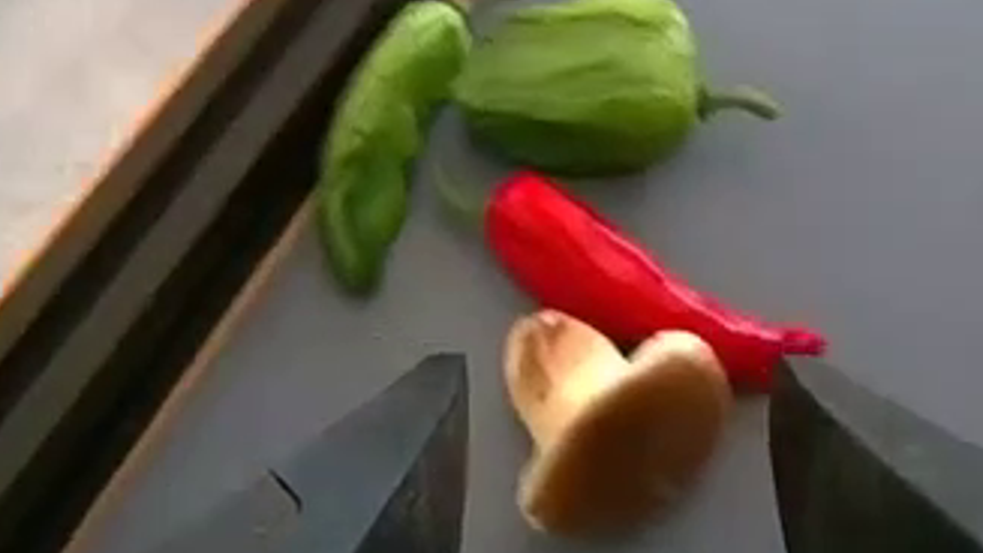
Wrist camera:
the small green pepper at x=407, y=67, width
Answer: I'd say 1.5 cm.
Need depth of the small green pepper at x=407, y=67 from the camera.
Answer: I'd say 15.9 cm.
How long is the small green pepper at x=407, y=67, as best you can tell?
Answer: It measures roughly 4.7 cm.
